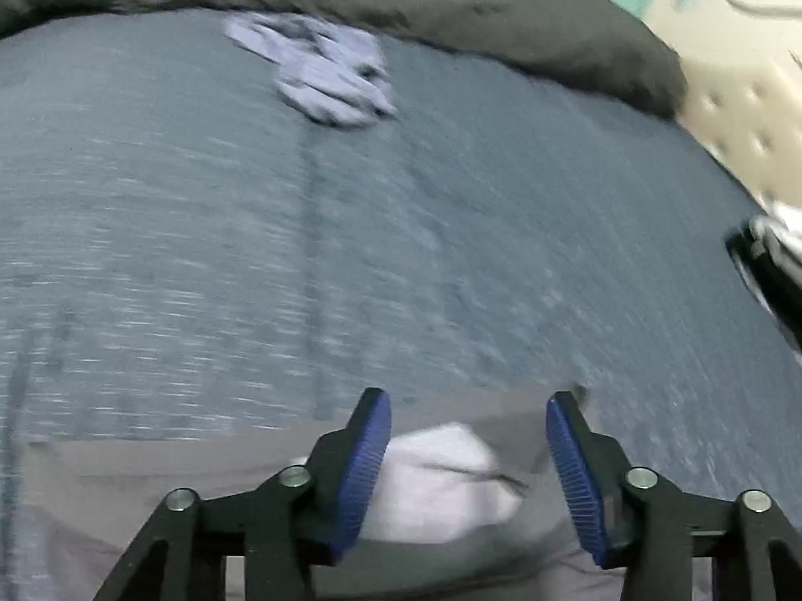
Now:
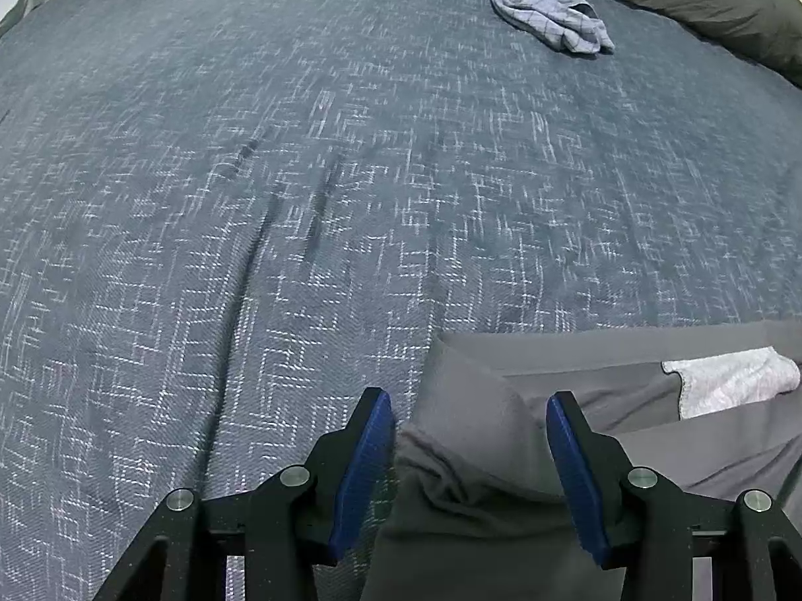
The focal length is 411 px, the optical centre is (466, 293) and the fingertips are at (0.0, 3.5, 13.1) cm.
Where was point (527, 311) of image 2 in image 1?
[193, 418]
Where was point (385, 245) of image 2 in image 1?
[93, 367]
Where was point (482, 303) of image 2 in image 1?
[155, 413]
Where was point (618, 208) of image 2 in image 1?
[307, 305]
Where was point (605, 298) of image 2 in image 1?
[268, 401]
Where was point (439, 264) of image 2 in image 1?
[125, 381]
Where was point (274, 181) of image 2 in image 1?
[33, 312]
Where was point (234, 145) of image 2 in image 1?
[14, 278]
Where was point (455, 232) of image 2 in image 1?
[141, 351]
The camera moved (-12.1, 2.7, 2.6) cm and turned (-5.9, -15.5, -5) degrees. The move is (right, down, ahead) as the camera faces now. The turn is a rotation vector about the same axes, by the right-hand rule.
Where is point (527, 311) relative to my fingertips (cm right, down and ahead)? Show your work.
In image 1: (193, 418)
Lens distortion: too large to triangulate
Depth by eye ≈ 18.0 cm
Right of the camera = (x - centre x) * depth / focal length = (527 - 466) * 18.0 / 411 = 2.7 cm
Down from the camera = (y - centre y) * depth / focal length = (311 - 293) * 18.0 / 411 = 0.8 cm
From the fingertips = (right, down, depth) - fingertips = (2.7, 0.8, 18.0) - (0.0, 3.5, 13.1) = (2.7, -2.7, 4.9) cm
Between the fingers? no
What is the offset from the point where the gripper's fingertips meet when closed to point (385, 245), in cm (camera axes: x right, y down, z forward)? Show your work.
In image 1: (93, 367)
Lens distortion: too large to triangulate
Depth by eye ≈ 17.7 cm
Right of the camera = (x - centre x) * depth / focal length = (385 - 466) * 17.7 / 411 = -3.5 cm
Down from the camera = (y - centre y) * depth / focal length = (245 - 293) * 17.7 / 411 = -2.1 cm
From the fingertips = (right, down, depth) - fingertips = (-3.5, -2.1, 17.7) - (0.0, 3.5, 13.1) = (-3.5, -5.6, 4.6) cm
Between the fingers? no
